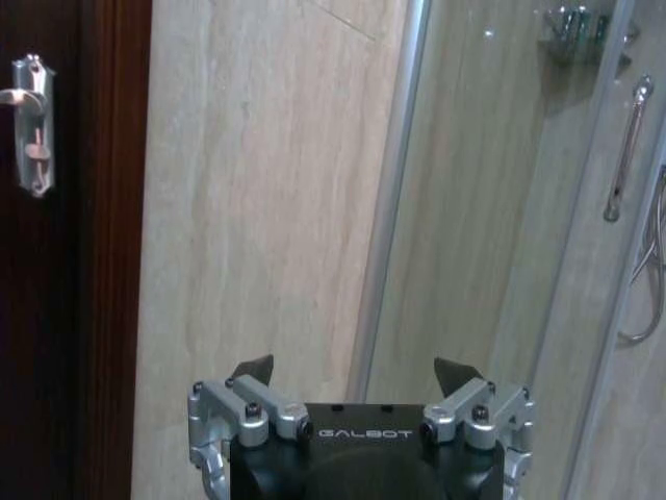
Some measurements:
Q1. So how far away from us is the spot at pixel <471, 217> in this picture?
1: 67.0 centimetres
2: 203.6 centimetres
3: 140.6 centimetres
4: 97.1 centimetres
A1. 1

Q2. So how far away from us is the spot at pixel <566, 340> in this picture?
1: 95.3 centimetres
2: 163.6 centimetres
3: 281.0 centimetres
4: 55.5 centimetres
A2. 4

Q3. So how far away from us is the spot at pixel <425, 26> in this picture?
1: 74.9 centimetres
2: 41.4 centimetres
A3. 1

